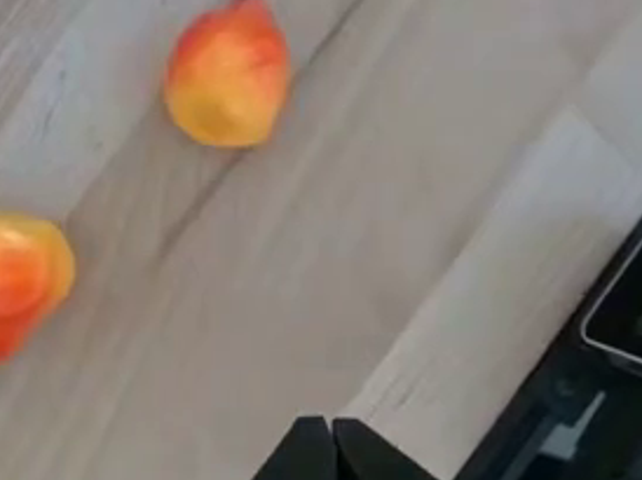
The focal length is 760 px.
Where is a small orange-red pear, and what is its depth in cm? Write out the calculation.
Position in the image: (230, 59)
Endpoints: (188, 27), (289, 71)
Apparent size = √((289 - 188)² + (71 - 27)²) = 110 px
True size ≈ 2.4 cm
Distance = focal length × true size / apparent size = 760 × 2.4 / 110 = 16.6 cm
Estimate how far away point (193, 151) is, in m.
0.19
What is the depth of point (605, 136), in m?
0.23
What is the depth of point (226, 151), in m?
0.20
